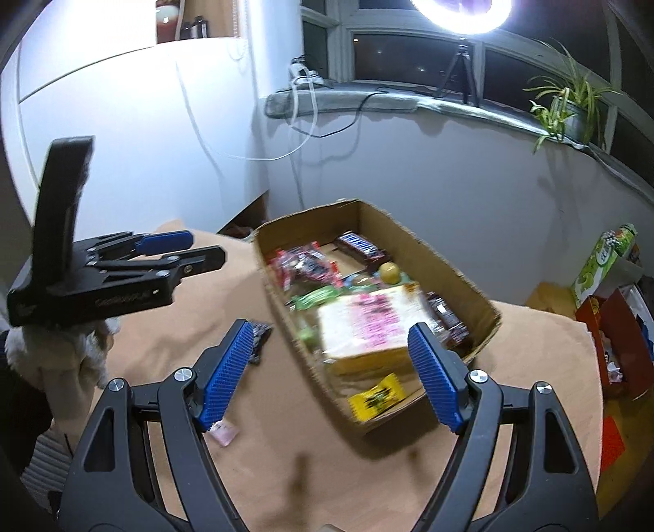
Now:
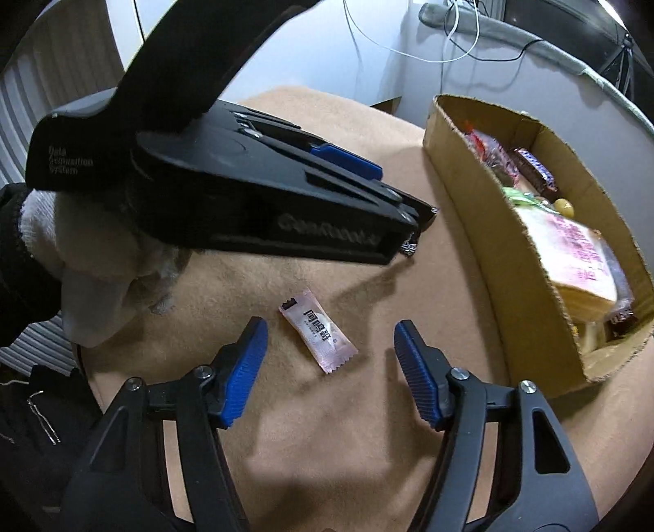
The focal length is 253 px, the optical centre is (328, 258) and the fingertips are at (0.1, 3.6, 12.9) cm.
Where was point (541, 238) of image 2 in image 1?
[338, 326]
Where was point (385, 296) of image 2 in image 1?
[243, 394]
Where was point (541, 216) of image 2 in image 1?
[346, 303]
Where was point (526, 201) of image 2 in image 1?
[329, 297]
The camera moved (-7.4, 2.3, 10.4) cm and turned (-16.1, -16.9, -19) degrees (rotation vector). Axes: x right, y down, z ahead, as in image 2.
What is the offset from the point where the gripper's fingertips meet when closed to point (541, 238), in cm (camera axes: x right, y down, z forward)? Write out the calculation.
Same point in image 1: (338, 326)
Lens distortion: too large to triangulate
Depth by eye: about 12.1 cm
Right of the camera: about 13.9 cm
Down from the camera: about -1.3 cm
Offset = (right, down, depth) - fingertips = (13.9, -1.3, 12.1) - (0.1, 3.6, 12.9) = (13.8, -4.9, -0.8) cm
If I closed now, would that point be between the fingertips? no
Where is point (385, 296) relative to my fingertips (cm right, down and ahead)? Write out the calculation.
Same point in image 1: (243, 394)
Lens distortion: too large to triangulate
Depth by eye: about 15.0 cm
Right of the camera = (x - centre x) * depth / focal length = (385 - 328) * 15.0 / 253 = 3.4 cm
Down from the camera = (y - centre y) * depth / focal length = (296 - 258) * 15.0 / 253 = 2.3 cm
Offset = (right, down, depth) - fingertips = (3.4, 2.3, 15.0) - (0.1, 3.6, 12.9) = (3.3, -1.3, 2.1) cm
If I closed now, would that point be between the fingertips? no
